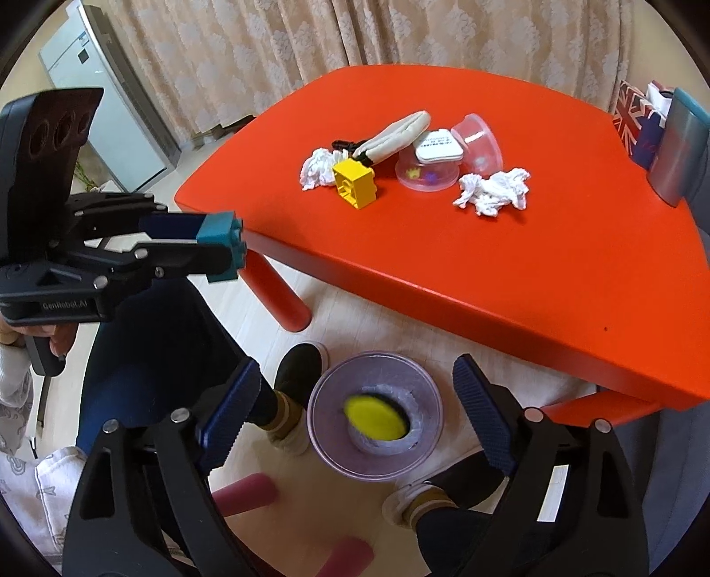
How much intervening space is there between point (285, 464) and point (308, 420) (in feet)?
0.90

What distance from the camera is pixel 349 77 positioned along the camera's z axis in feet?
1.46

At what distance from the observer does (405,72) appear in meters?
0.41

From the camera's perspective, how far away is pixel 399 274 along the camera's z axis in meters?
0.18

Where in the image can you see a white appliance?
(111, 111)

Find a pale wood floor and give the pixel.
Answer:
[368, 306]

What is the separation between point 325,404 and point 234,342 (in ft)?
0.66

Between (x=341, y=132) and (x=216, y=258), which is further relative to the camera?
(x=341, y=132)

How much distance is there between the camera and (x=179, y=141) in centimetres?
160.8

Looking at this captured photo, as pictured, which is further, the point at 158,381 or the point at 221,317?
the point at 221,317

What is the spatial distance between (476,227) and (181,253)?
19.8 centimetres

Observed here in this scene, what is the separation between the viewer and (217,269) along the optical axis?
13.3cm

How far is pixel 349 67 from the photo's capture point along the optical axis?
501 mm

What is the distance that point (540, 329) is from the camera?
143 mm

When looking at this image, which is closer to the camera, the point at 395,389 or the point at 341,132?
the point at 341,132

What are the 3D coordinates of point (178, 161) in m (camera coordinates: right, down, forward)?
(-1.423, -1.018, 1.690)

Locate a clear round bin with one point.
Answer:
[377, 426]

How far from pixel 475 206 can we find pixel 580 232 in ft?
0.33

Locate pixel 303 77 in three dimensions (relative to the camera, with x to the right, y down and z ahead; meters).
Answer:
(-0.248, -1.016, 1.013)

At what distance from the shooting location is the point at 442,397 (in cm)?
55.8
